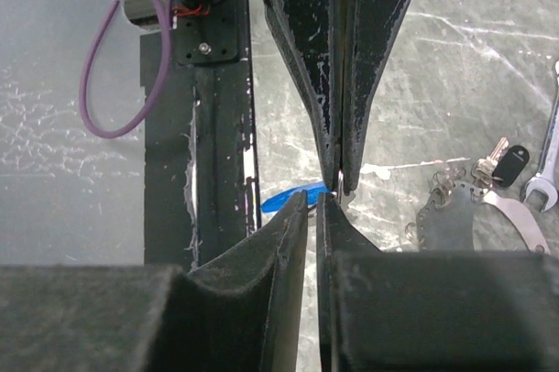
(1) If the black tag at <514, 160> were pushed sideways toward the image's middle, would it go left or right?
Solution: Left
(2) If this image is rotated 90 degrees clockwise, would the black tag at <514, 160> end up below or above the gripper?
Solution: Below
